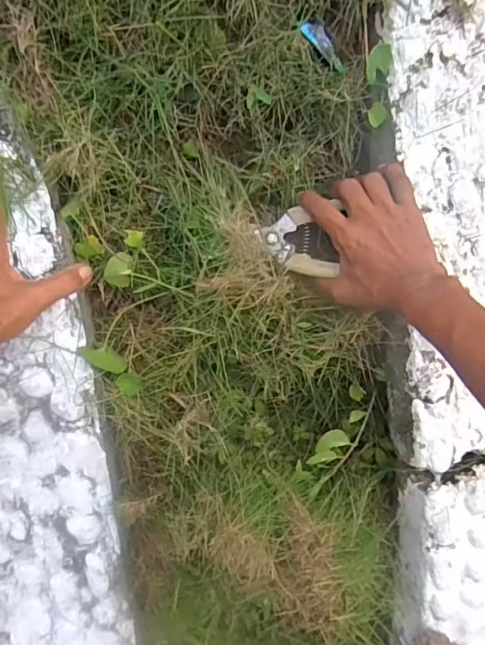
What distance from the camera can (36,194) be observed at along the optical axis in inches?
16.01

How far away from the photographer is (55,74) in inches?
15.78

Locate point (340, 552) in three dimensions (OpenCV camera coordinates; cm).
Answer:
(8.8, 20.6, 42.9)

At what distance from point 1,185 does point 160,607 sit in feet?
1.498

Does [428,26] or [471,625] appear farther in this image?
[471,625]

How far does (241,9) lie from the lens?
403 millimetres

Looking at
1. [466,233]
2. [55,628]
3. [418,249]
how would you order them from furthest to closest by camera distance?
[55,628] → [466,233] → [418,249]

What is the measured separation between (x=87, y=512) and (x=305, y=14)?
499mm

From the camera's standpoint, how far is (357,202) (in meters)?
0.408

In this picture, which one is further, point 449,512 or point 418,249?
point 449,512

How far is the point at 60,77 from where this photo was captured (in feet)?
1.319

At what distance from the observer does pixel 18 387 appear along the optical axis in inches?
17.01

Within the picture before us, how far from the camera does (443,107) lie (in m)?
0.421

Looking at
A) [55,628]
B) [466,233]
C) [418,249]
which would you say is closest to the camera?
[418,249]

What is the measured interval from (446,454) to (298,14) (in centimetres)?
41.6

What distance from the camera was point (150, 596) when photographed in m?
0.516

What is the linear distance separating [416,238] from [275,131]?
0.535ft

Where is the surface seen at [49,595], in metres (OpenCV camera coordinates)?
(-0.191, 0.271, 0.474)

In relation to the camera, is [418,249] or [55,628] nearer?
[418,249]

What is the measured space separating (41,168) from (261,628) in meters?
0.572

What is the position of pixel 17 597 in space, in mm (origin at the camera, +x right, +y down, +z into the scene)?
(-221, 272, 470)

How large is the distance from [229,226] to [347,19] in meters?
0.207

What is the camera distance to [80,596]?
1.573 feet
